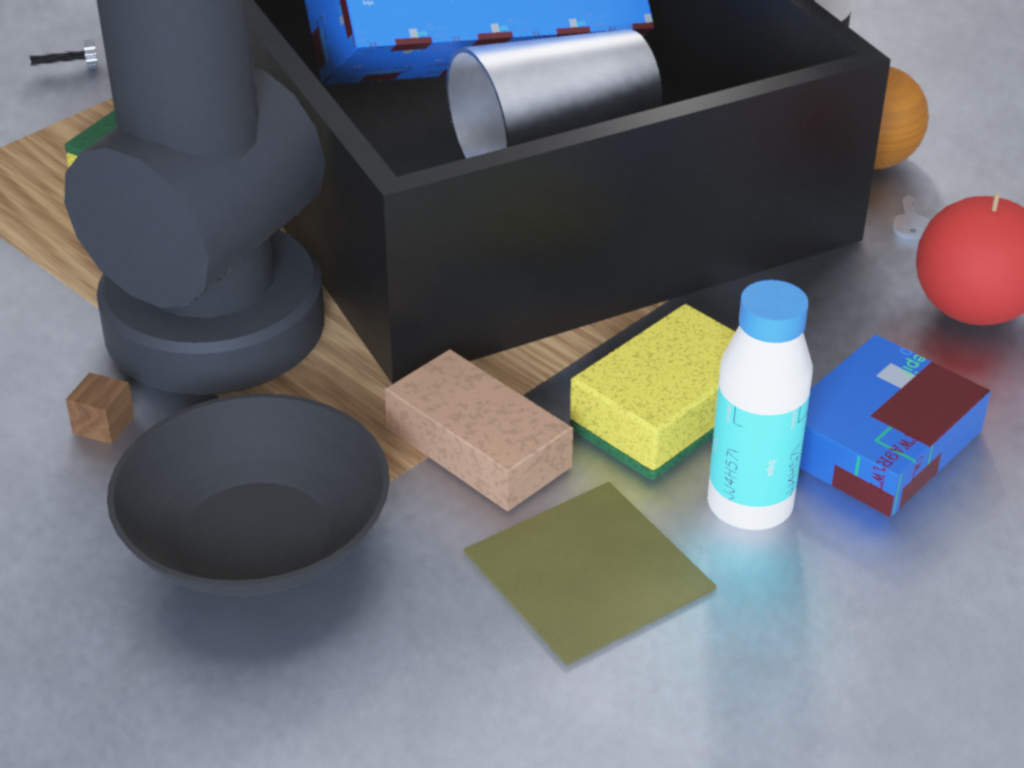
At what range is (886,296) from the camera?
1.024 meters

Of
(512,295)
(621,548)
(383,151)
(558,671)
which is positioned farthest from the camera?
(383,151)

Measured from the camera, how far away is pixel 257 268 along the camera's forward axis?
94.8 cm

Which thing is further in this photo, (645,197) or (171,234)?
(645,197)

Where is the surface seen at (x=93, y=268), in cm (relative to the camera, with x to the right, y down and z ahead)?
(-24.0, -6.6, 104.0)

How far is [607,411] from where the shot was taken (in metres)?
0.904

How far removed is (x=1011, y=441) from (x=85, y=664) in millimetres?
471

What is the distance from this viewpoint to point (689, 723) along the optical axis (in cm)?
78.7

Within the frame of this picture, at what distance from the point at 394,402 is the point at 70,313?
0.213 metres

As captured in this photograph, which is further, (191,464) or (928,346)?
(928,346)

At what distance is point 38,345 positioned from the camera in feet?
3.238

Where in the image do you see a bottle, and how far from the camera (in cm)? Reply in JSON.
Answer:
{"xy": [761, 409], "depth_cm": 83.1}

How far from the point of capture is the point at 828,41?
39.97 inches

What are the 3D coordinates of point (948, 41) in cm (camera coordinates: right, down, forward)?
(30.0, -23.5, 124.7)

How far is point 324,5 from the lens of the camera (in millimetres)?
1073

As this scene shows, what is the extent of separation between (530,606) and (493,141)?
37.9 cm

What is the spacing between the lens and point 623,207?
3.156ft

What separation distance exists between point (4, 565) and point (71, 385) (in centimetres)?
13.3

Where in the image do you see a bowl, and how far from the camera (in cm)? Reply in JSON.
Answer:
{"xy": [248, 493], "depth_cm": 89.2}
